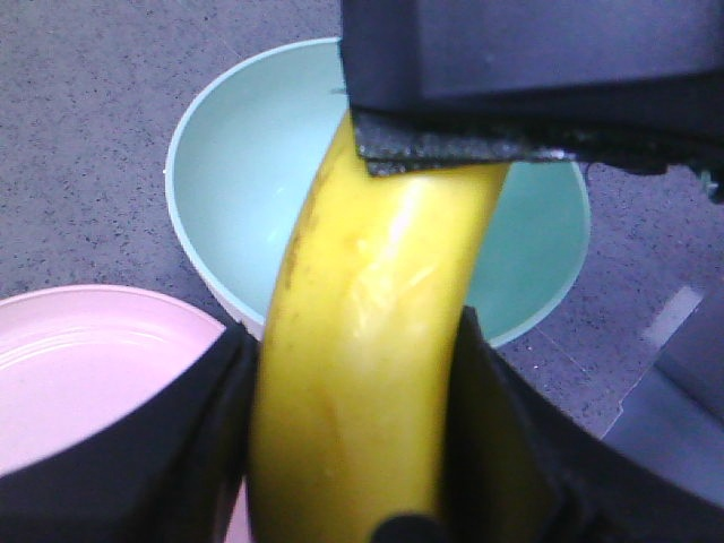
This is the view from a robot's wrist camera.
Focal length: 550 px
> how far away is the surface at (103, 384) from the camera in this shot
281 millimetres
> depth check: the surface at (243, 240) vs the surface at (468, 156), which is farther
the surface at (243, 240)
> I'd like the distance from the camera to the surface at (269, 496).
103 millimetres
